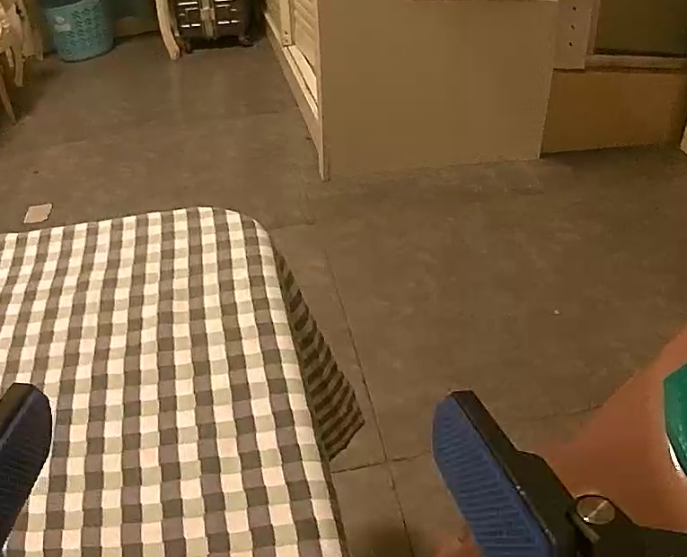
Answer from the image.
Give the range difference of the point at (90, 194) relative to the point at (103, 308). 1039 millimetres
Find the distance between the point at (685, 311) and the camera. 1048 millimetres
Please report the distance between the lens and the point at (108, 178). 1417 millimetres
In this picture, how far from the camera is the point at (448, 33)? 1169 millimetres
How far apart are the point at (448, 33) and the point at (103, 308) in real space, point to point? 1101 millimetres
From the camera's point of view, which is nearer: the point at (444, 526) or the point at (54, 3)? The point at (444, 526)
